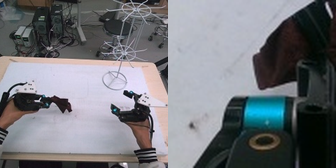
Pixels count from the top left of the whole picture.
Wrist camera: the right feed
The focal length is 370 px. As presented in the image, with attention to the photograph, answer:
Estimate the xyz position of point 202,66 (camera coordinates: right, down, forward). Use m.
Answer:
(-0.030, -0.011, 0.250)

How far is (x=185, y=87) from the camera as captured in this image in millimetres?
244

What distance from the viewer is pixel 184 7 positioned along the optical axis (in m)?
0.281

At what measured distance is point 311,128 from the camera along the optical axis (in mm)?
76

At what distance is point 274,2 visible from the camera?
0.272m

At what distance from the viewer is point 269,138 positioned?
0.073 meters

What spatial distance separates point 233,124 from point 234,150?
1.5cm

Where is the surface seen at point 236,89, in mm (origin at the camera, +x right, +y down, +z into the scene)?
(-8, 3, 237)

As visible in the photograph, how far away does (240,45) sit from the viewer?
0.838 feet

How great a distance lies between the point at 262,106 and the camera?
0.086 metres

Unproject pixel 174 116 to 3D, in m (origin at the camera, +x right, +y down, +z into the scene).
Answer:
(-0.045, 0.019, 0.234)

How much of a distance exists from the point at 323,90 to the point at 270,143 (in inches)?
0.74

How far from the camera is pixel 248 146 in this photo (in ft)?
0.232

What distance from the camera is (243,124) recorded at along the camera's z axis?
0.085 meters
